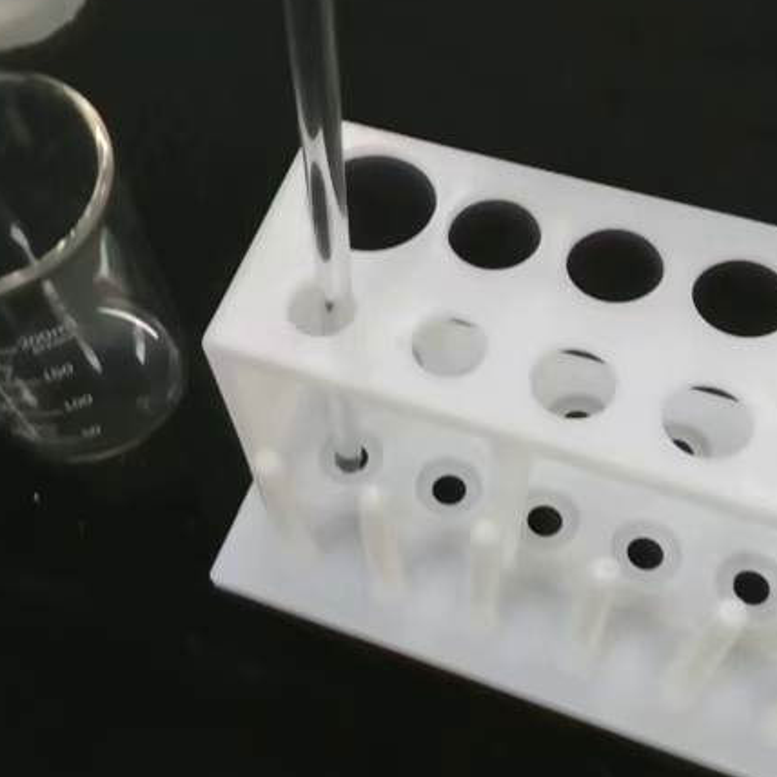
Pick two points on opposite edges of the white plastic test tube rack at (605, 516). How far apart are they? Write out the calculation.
Real size ≈ 13.1 cm
Edge pixels: (541, 703), (666, 201)
Size in pixels = sqrt((666 - 541)^2 + (703 - 201)^2) = 517 px
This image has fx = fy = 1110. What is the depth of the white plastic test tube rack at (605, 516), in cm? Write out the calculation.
Depth = focal length * real size / size in pixels = 1110 * 13.1 / 517 = 28.1 cm
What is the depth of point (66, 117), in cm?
28.0
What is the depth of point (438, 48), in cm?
40.3
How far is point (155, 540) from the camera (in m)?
0.322
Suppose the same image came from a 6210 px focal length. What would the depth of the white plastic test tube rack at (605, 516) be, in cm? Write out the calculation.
Depth = focal length * real size / size in pixels = 6210 * 13.1 / 517 = 157.4 cm
